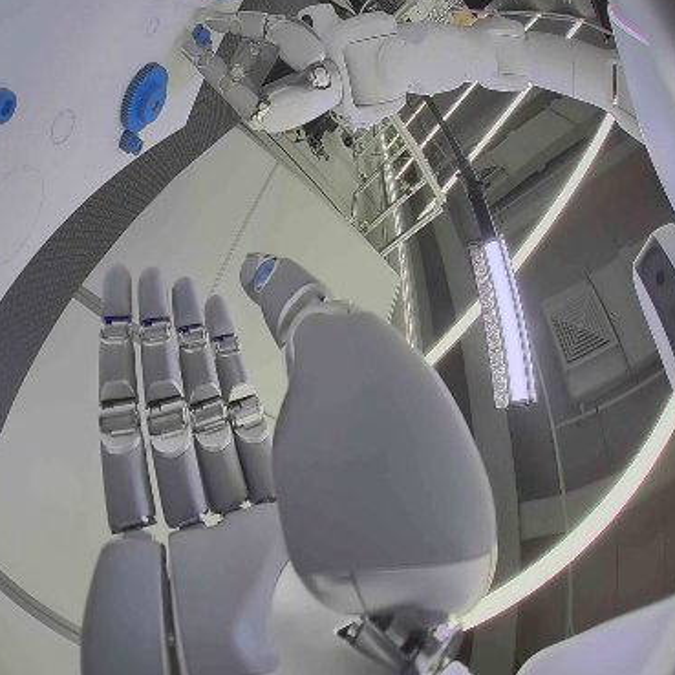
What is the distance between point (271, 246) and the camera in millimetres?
1091

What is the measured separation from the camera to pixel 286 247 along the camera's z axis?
1138mm

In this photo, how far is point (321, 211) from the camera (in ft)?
4.00

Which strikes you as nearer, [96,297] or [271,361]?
[96,297]

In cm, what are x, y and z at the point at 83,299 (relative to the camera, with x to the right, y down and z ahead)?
(-86.3, -12.5, 55.3)

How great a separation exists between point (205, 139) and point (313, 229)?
0.81m

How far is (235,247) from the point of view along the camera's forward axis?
3.264 feet

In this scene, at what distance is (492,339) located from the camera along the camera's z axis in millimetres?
608

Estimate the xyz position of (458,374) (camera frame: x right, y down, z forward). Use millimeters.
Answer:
(1191, 272, 2294)

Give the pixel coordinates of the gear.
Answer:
(143, 96)

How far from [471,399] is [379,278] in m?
1.38

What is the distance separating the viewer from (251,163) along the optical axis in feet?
3.24

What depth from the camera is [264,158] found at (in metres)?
1.02

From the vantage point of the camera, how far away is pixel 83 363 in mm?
547

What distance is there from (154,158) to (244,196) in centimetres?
81.2

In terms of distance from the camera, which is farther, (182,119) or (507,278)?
(507,278)

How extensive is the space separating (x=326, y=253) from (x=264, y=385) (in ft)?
2.04

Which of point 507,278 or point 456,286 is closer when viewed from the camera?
point 507,278
